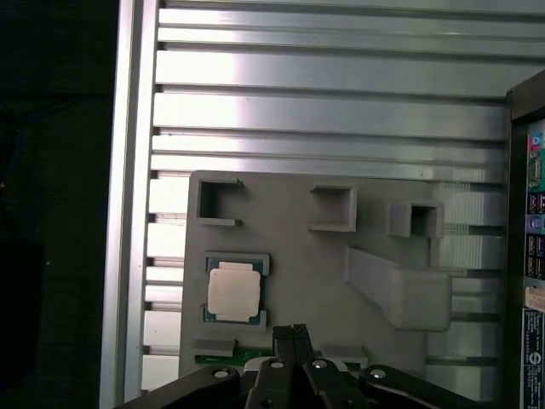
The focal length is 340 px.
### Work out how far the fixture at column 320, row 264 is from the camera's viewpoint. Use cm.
Around 30 centimetres

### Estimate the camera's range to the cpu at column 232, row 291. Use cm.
Around 28 centimetres

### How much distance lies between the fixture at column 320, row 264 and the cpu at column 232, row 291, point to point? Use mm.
Around 80 millimetres

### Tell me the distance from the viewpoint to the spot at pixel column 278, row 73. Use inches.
Around 12 inches

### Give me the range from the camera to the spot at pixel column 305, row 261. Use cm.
Around 30 centimetres

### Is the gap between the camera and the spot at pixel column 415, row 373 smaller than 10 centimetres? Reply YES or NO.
NO

